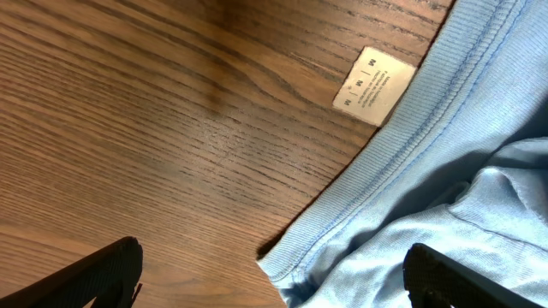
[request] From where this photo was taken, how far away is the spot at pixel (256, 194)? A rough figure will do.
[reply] about 6 in
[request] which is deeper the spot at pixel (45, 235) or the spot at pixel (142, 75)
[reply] the spot at pixel (45, 235)
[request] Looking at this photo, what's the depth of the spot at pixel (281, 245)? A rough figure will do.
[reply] about 6 in
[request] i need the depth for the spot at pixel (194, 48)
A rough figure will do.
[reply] about 4 in
